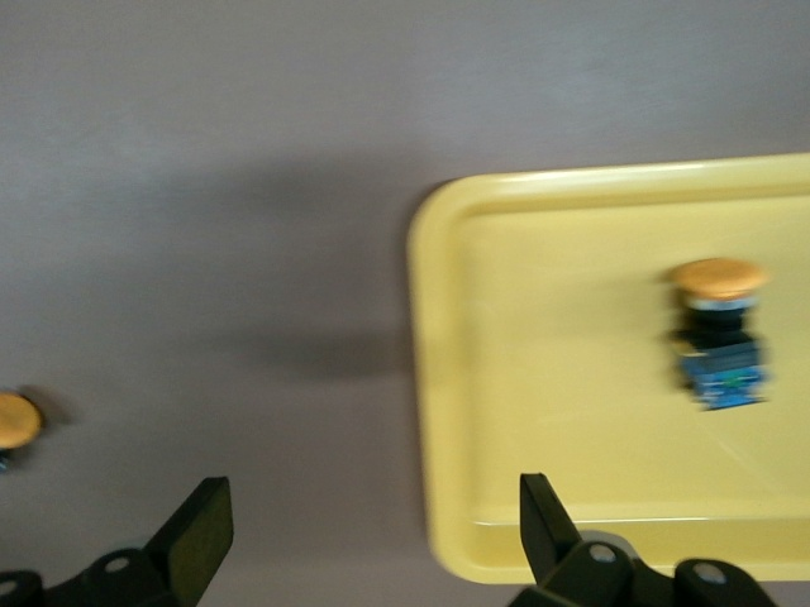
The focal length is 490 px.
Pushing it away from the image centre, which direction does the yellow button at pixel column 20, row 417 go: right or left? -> left
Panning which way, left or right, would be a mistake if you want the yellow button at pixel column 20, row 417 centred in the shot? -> right
